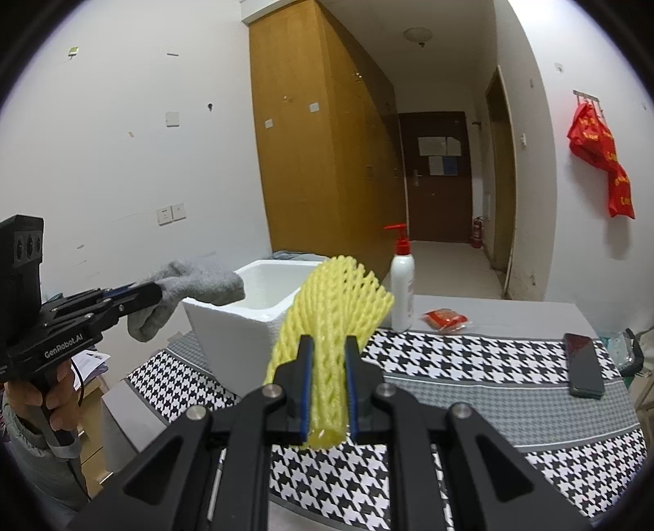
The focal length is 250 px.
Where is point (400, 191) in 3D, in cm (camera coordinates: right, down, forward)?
(102.1, -121.7, 327.1)

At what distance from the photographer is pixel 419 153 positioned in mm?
3275

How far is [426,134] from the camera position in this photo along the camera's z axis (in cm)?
310.0

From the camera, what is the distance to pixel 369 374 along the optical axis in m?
0.090

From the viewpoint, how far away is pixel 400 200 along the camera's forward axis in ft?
10.683

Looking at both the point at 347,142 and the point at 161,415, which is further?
the point at 347,142

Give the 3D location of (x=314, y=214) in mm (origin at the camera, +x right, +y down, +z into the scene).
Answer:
(-82, -414, 1591)

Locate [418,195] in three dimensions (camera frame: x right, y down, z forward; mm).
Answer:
(1404, -1267, 3540)

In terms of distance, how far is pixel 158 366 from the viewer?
0.413 metres

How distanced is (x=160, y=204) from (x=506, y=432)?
1.448 m

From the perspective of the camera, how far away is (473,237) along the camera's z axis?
126.28 inches

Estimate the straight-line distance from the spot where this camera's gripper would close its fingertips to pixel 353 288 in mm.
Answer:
36

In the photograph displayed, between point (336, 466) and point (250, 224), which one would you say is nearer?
point (336, 466)

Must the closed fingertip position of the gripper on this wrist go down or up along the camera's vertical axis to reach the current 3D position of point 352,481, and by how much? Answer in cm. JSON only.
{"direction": "down", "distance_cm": 18.3}

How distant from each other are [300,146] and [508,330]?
1507mm

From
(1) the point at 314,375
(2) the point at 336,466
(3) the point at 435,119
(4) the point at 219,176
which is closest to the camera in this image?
(1) the point at 314,375

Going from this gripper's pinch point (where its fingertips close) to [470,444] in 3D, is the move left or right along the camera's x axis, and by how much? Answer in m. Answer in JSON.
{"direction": "right", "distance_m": 0.039}

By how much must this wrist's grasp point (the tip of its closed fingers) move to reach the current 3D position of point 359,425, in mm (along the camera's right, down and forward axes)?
(9, 10, -61)

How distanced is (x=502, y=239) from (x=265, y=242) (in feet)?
8.020

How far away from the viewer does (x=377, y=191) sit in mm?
2229

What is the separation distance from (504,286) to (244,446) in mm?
2627

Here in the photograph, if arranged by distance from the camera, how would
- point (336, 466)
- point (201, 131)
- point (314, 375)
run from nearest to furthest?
point (314, 375) → point (336, 466) → point (201, 131)

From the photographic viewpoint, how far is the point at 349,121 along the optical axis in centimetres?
155.3

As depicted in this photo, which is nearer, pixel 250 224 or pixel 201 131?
pixel 201 131

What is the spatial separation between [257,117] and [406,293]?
1.698 meters

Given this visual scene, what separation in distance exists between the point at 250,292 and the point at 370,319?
1.074ft

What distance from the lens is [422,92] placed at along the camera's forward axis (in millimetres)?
2816
